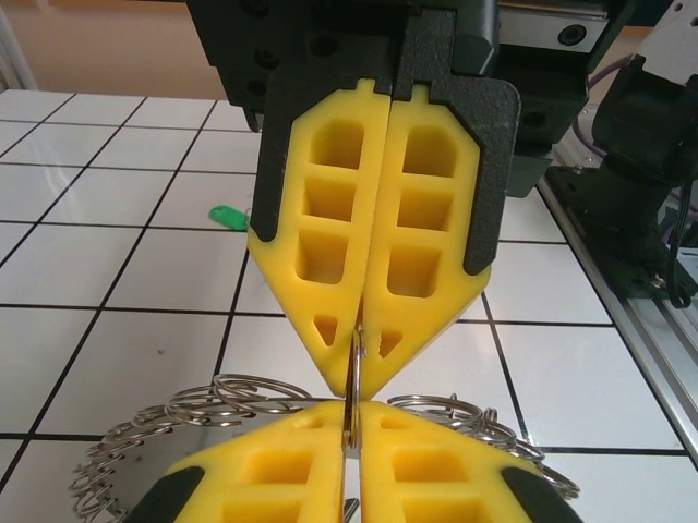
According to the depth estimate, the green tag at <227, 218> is four hundred ten millimetres from the camera.
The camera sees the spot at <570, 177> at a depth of four hundred eighty-six millimetres.
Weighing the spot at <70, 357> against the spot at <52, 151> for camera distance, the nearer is the spot at <70, 357>.
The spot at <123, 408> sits two hundred sixty-nine millimetres from the camera.
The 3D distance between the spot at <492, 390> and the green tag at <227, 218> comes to two hundred seventy-five millimetres.
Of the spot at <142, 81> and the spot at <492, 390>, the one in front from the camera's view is the spot at <492, 390>.
